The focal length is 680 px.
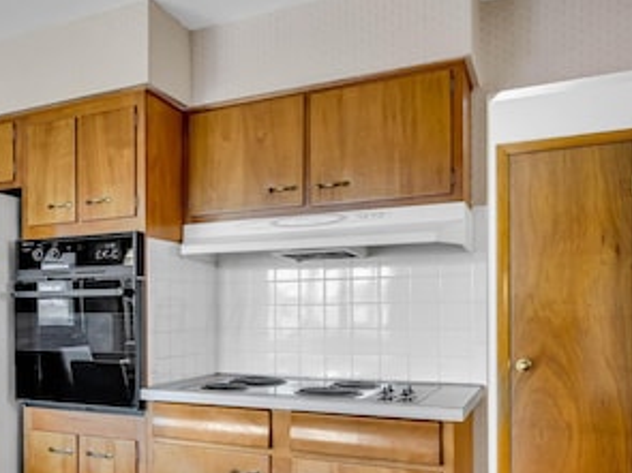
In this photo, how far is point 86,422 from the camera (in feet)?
9.09

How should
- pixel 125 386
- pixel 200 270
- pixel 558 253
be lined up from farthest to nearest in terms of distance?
pixel 558 253 > pixel 200 270 > pixel 125 386

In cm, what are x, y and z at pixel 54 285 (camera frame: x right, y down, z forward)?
(-117, 21, 288)

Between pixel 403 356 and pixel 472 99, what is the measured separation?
42.9 inches

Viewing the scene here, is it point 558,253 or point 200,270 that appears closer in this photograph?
point 200,270

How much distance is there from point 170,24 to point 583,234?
7.83 ft

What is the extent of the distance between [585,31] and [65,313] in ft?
7.86

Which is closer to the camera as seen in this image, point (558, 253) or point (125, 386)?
point (125, 386)

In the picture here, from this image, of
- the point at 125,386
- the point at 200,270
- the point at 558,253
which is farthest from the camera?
the point at 558,253

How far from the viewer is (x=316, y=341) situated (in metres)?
3.17

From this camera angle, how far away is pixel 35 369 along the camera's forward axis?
9.41 ft

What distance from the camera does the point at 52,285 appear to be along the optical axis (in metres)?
2.88

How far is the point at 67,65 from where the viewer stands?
2.98 metres

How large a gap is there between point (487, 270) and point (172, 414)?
141 cm

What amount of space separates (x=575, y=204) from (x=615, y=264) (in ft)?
1.21

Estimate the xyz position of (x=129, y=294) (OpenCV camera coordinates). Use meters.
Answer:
(-0.78, 0.24, 2.76)

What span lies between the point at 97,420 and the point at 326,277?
1.23 metres

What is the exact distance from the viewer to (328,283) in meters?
3.18

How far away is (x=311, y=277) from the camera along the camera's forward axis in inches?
126

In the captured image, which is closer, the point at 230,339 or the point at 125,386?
the point at 125,386

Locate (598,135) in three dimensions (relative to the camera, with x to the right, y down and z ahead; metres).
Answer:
(1.40, -0.49, 3.94)

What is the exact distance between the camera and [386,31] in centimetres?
291

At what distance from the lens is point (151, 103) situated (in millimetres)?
2930
